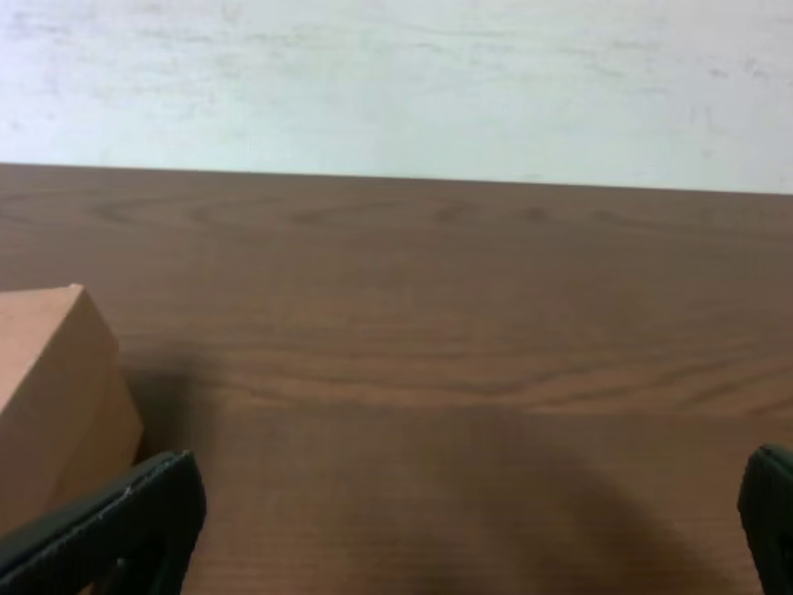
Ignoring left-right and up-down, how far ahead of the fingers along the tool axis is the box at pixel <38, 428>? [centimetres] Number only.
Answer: 9.2
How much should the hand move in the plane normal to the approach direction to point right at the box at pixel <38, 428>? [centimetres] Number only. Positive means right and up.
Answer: (-16.2, -6.1)
